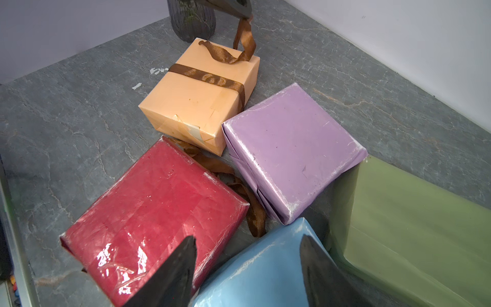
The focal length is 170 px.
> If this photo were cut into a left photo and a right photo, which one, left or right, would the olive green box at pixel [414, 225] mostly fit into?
Right
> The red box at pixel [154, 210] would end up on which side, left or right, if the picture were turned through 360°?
Left
